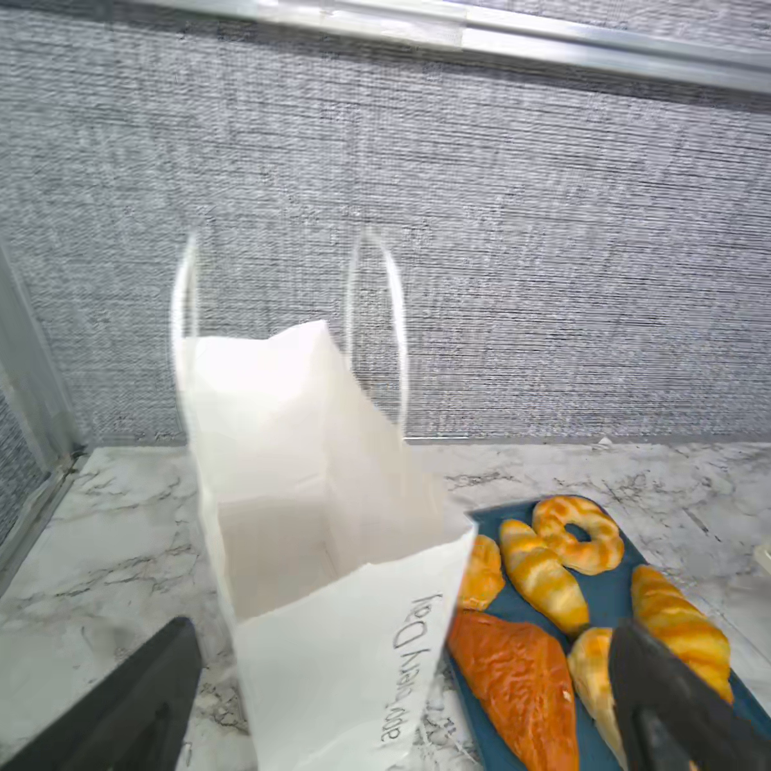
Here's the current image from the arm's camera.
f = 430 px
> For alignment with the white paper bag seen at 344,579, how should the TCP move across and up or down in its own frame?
2.0 cm left and 5.1 cm down
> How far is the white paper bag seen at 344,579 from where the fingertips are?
8.3 cm
